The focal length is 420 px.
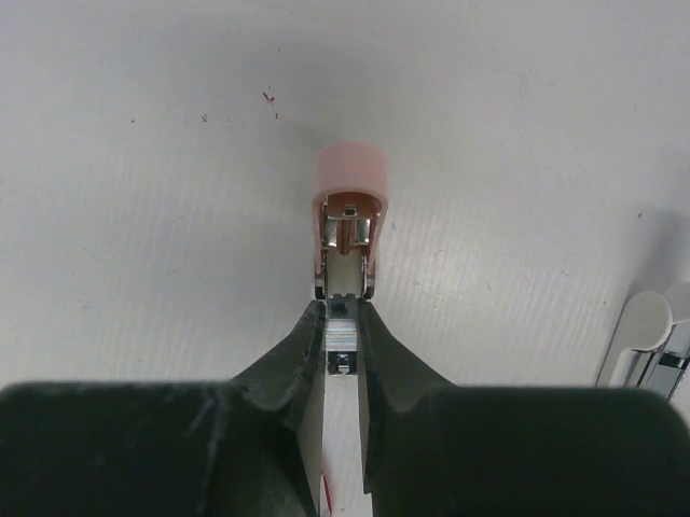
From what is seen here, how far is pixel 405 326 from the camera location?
0.626ft

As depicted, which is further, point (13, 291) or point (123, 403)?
point (13, 291)

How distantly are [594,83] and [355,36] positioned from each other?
0.10 m

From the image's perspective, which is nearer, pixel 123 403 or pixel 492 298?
pixel 123 403

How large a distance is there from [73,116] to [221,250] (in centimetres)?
8.0

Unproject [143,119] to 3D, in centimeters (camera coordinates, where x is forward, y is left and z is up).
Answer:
(17.1, 8.3, 5.9)

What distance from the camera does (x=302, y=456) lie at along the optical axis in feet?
0.20

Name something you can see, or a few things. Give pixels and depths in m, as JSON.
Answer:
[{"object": "stapler", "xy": [350, 210], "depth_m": 0.115}]

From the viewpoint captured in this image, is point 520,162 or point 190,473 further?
point 520,162

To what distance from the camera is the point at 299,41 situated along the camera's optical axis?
16.9 centimetres

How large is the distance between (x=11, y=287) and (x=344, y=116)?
16.1 cm

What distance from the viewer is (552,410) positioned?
3.3 centimetres

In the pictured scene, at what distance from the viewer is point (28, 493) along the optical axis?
29 mm

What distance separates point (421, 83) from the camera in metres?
0.17

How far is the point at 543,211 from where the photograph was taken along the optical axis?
0.606 feet

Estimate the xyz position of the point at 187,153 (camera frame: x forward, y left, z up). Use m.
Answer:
(0.174, 0.066, 0.045)

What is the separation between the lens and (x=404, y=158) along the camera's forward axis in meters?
0.18

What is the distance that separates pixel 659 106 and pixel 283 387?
0.20 meters
